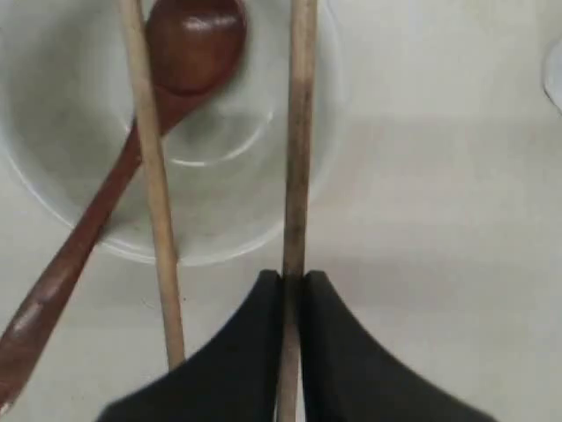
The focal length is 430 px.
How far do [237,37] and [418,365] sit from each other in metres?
0.196

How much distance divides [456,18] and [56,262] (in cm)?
19.1

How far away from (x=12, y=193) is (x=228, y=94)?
121 mm

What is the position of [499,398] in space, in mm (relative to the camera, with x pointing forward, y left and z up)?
(252, -124, -106)

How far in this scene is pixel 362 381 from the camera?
6.7cm

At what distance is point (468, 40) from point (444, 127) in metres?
0.039

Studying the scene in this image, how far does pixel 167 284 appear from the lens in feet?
0.549

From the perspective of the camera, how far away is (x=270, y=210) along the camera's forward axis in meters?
0.171

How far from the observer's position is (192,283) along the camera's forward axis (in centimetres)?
23.4

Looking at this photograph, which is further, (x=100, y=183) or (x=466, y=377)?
(x=466, y=377)

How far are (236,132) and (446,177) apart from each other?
0.342 feet

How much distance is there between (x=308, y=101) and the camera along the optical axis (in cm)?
10.4

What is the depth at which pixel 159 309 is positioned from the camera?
0.240 meters

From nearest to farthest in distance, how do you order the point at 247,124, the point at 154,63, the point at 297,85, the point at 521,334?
the point at 297,85, the point at 154,63, the point at 247,124, the point at 521,334

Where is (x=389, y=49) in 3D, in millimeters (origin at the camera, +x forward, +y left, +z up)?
(195, -49, 73)

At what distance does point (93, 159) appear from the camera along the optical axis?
188mm

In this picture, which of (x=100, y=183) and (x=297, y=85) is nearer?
(x=297, y=85)

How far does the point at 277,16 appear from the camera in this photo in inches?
7.50

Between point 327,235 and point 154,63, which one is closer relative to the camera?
point 154,63

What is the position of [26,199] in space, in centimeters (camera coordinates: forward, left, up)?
(22.1, 12.8, 0.6)

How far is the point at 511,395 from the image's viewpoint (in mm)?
252

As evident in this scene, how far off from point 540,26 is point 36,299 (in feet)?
0.763

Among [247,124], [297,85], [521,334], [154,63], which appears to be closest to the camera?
[297,85]
